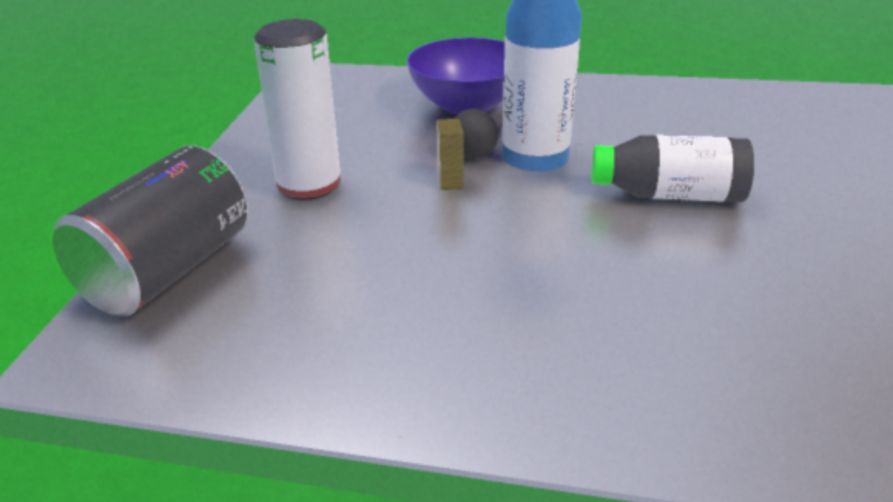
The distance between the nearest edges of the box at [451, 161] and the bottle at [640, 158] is 101 mm.
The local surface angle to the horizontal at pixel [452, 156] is 90°.
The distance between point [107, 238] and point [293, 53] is 182 mm.
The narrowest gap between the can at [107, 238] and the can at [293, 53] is 58 mm.
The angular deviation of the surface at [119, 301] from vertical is 1°.
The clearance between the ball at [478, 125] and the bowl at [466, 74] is 31 mm.
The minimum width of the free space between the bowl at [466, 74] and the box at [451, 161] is 79 mm.
